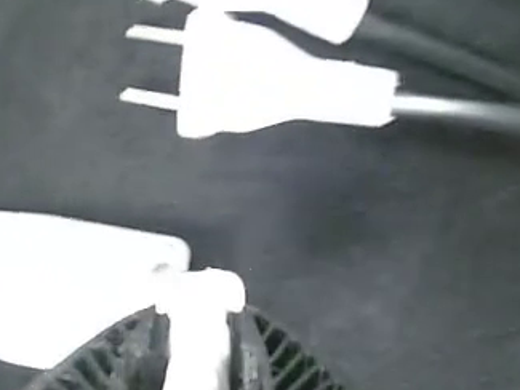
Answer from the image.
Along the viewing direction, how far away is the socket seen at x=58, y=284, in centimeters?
15.5 cm.

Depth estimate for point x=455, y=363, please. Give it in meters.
0.175 m.

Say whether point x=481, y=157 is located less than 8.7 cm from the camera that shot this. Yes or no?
No.

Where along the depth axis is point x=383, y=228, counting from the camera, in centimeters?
16.1 cm.

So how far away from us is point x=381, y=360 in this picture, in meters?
0.175 m.

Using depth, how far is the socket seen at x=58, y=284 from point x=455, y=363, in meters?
0.095 m.

